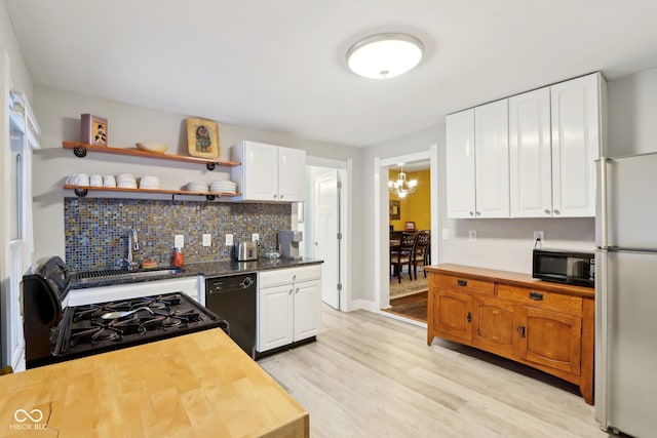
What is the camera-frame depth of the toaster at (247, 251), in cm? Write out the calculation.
Edges: (234, 251), (258, 251)
Actual size parallel to the image plane: about 25.4 cm
Apparent size = 258 - 234 = 24 px
Focal length: about 310 px
Depth = focal length * actual size / apparent size = 310 * 25.4 / 24 = 328.1 cm
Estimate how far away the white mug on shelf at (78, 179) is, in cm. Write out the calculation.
Edges: (65, 181), (89, 180)
Actual size parallel to the image plane: about 18.7 cm
Apparent size = sqrt((89 - 65)^2 + (181 - 180)^2) = 24 px
Depth = focal length * actual size / apparent size = 310 * 18.7 / 24 = 241.5 cm
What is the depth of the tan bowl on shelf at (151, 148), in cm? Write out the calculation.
Edges: (135, 145), (168, 149)
Actual size parallel to the image plane: about 29.1 cm
Apparent size = sqrt((168 - 135)^2 + (149 - 145)^2) = 33 px
Depth = focal length * actual size / apparent size = 310 * 29.1 / 33 = 273.4 cm
